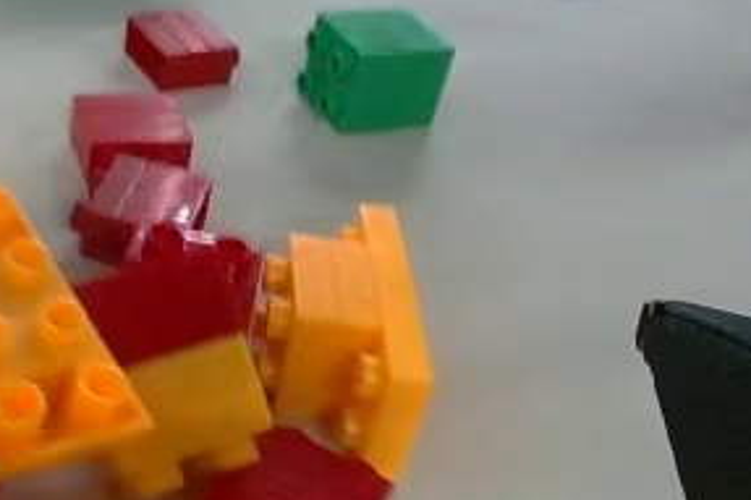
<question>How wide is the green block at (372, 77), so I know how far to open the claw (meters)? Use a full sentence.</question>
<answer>In reality, the green block at (372, 77) is 0.047 m wide.</answer>
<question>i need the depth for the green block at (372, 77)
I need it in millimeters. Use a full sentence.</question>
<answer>The green block at (372, 77) appears at a camera distance of 324 mm.</answer>
